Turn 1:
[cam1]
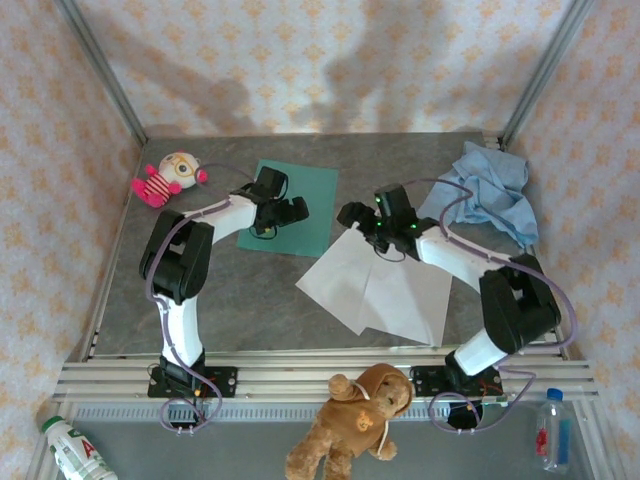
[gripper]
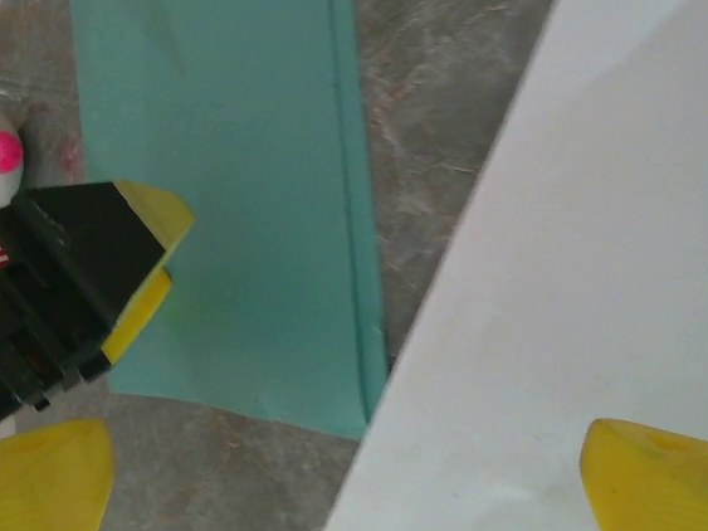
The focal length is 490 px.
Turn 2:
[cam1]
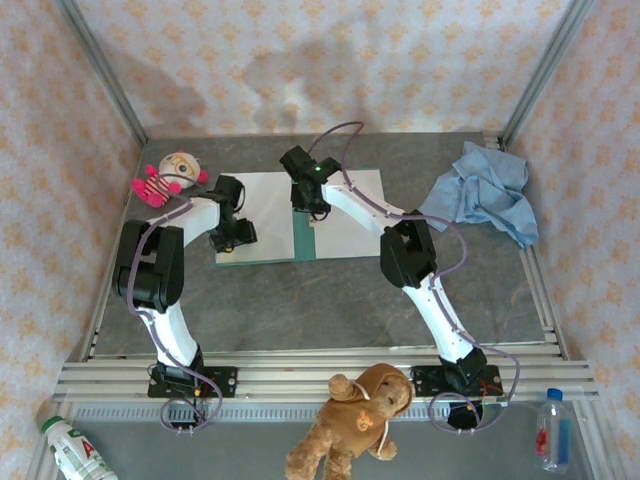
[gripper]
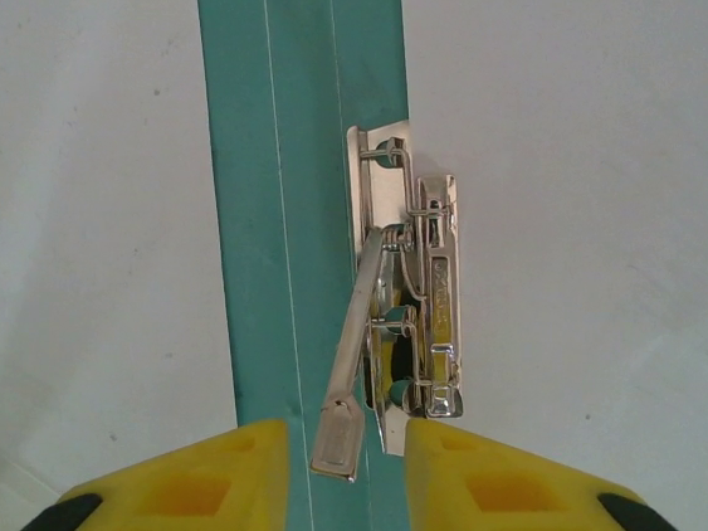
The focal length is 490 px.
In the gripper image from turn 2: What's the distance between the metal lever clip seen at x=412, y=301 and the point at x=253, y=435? about 6.9 centimeters
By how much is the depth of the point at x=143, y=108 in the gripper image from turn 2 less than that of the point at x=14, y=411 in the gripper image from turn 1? 5.8 centimeters
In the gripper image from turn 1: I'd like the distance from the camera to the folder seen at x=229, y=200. about 27.0 centimeters
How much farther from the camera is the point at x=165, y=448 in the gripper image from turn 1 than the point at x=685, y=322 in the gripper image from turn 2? 20.4 centimeters
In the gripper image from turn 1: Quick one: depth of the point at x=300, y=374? about 24.2 centimeters
